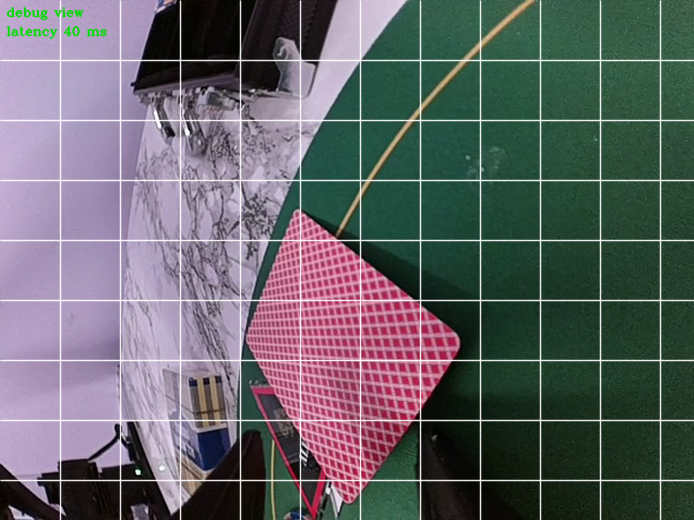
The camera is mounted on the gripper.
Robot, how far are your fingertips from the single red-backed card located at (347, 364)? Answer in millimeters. About 24 millimeters
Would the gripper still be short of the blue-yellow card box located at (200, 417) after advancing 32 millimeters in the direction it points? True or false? True
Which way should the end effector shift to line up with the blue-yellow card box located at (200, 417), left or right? Left
